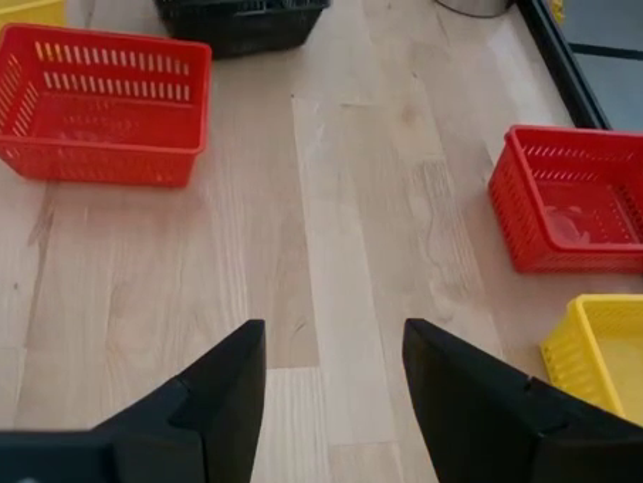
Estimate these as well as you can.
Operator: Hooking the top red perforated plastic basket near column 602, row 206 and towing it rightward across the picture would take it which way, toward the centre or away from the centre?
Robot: away from the centre
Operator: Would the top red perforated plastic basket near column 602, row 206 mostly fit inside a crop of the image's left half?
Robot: no
